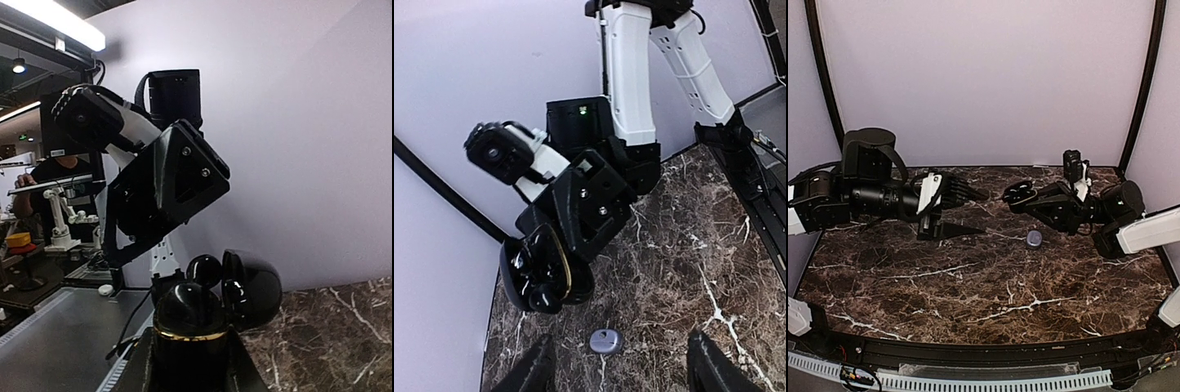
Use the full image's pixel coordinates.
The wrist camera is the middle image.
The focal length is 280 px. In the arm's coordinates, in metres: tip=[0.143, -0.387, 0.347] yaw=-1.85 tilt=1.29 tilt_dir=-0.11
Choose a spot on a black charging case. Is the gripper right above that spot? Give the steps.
Black charging case: pixel (542, 273)
Where the gripper would land: (753, 390)
Gap right in the image ≈ -0.054 m
Gap up in the image ≈ 0.051 m
Image right, in the arm's axes = (cos(yaw), sin(yaw)) = (cos(-1.85), sin(-1.85)) = (-0.276, -0.961)
Image up, in the arm's axes = (-sin(yaw), cos(yaw)) = (0.961, -0.276)
Move = gap right × image right + gap up × image up = -0.054 × (-0.276, -0.961) + 0.051 × (0.961, -0.276) = (0.064, 0.038) m
Goal = tip + move = (0.143, -0.387) + (0.064, 0.038) = (0.207, -0.349) m
Length of the move = √(0.064² + 0.038²) = 0.074 m
Lined up (within 0.02 m)? 0.074 ≥ 0.02, so no
